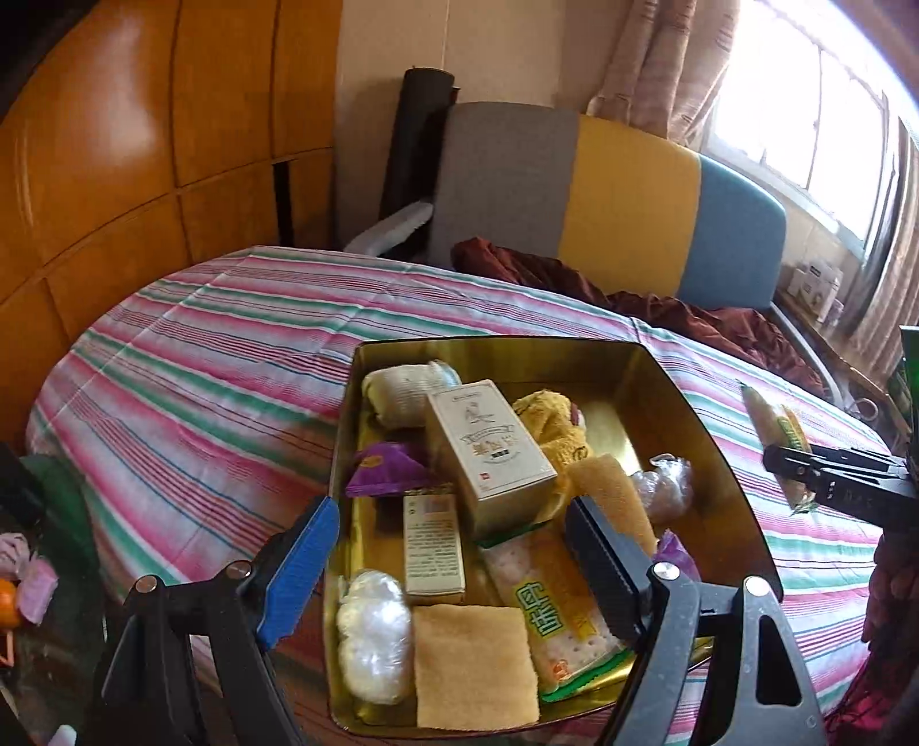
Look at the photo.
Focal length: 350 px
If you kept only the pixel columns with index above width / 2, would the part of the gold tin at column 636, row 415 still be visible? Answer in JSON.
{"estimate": "yes"}
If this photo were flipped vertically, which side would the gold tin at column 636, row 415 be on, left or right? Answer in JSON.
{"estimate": "right"}
